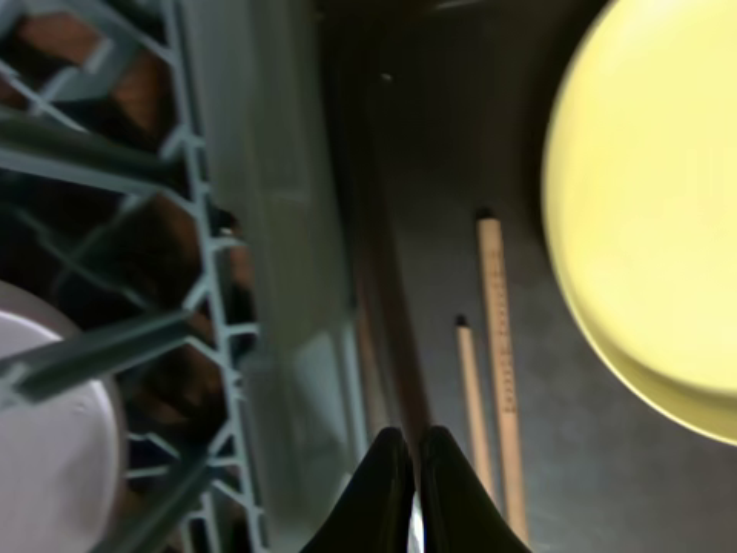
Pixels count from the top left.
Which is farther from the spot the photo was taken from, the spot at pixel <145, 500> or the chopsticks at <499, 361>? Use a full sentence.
Between the spot at pixel <145, 500> and the chopsticks at <499, 361>, the one lying at greater depth is the chopsticks at <499, 361>.
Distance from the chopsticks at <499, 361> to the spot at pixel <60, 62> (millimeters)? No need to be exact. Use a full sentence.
The distance from the spot at pixel <60, 62> to the chopsticks at <499, 361> is 198 mm.
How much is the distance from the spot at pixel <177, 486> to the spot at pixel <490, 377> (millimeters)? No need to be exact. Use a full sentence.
The vector from the spot at pixel <177, 486> to the spot at pixel <490, 377> has a length of 116 mm.
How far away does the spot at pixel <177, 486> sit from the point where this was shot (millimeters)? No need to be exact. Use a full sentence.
From the lens, the spot at pixel <177, 486> is about 168 mm away.
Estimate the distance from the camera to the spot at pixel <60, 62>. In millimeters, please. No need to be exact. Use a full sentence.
Along the camera's viewing axis, the spot at pixel <60, 62> is 190 mm out.
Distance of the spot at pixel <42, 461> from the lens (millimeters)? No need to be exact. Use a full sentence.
The spot at pixel <42, 461> has a depth from the camera of 132 mm.
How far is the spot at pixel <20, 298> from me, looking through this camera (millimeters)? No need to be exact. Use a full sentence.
Seen from the camera, the spot at pixel <20, 298> lies at a depth of 137 mm.
